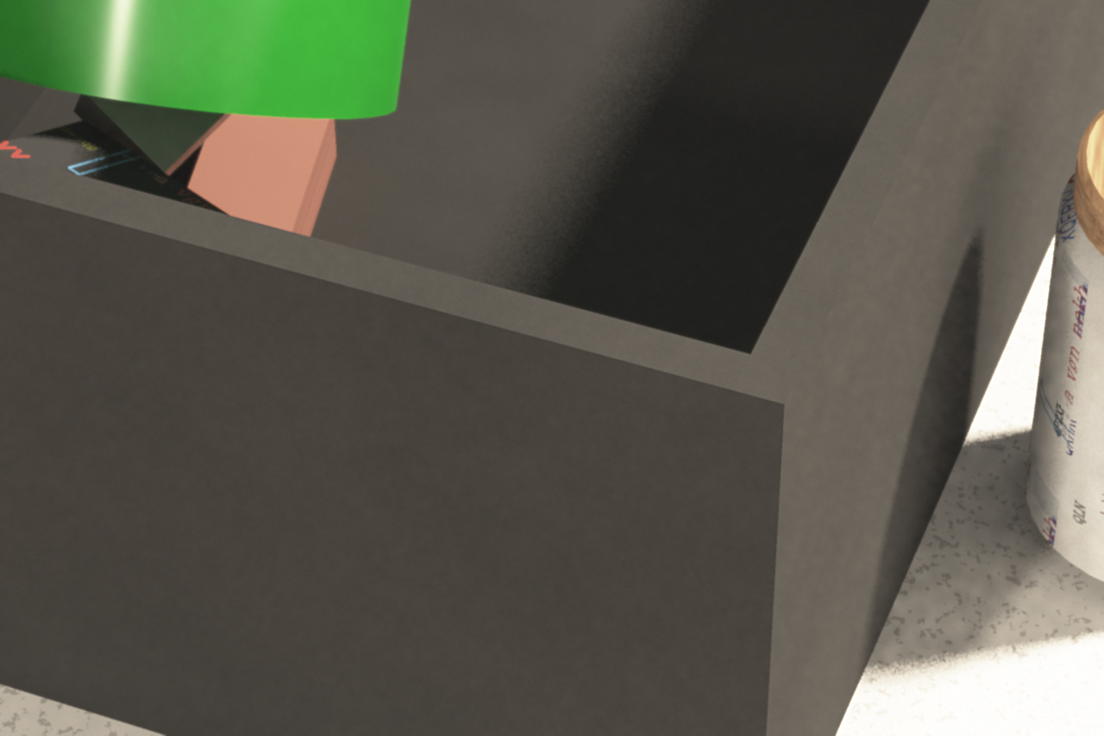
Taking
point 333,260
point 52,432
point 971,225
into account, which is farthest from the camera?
point 971,225

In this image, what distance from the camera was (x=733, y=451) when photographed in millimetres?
748

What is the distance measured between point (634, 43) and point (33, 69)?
25.5 cm

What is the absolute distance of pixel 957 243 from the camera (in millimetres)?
875

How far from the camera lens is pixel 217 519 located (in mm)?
828

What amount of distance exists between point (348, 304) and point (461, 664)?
10.7cm

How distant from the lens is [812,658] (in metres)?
0.834

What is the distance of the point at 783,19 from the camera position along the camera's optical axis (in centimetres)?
108.2

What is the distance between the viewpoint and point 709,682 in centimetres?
80.1

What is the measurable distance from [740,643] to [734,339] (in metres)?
0.209

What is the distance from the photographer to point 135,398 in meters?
0.809

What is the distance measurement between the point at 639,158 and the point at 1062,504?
0.186 meters

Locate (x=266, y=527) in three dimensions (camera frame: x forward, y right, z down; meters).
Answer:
(0.823, -0.064, 0.036)

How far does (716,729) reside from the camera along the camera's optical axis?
0.811 m

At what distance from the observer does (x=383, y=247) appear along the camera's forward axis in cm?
101.3

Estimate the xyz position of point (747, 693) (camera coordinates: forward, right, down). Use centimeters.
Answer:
(79.9, 4.3, 7.1)

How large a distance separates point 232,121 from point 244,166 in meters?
0.020

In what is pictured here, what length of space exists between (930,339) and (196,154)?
0.260 metres

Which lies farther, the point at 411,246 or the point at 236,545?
the point at 411,246

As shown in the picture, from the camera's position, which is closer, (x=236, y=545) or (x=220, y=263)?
(x=220, y=263)

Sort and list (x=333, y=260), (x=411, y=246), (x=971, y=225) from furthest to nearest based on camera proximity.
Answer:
(x=411, y=246) > (x=971, y=225) > (x=333, y=260)

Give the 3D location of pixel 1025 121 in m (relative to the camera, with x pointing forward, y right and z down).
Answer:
(0.922, 0.119, -0.062)
